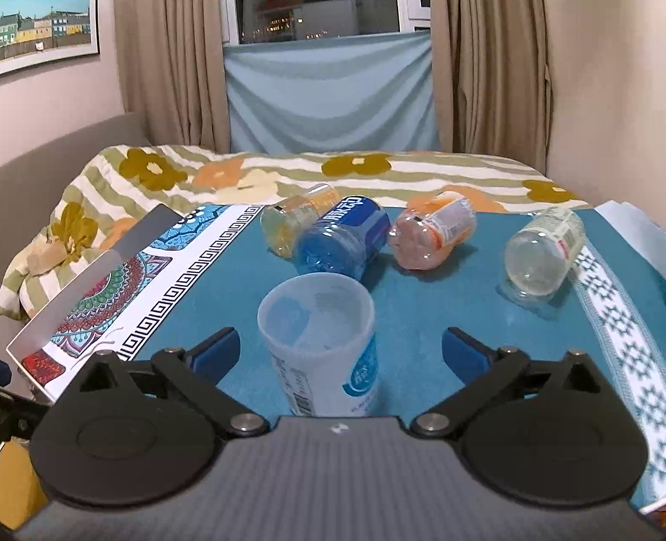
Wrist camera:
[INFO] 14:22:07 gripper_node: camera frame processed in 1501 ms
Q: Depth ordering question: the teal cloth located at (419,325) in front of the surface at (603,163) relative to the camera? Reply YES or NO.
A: YES
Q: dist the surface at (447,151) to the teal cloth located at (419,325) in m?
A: 1.450 m
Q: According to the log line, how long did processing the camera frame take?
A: Processing the camera frame took 1501 ms.
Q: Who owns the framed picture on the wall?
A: Can't tell from the photo
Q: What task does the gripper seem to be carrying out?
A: Picking up plastic containers
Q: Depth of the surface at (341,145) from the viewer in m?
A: 1.606 m
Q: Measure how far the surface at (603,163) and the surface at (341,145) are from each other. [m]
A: 1.280 m
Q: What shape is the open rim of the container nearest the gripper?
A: Round
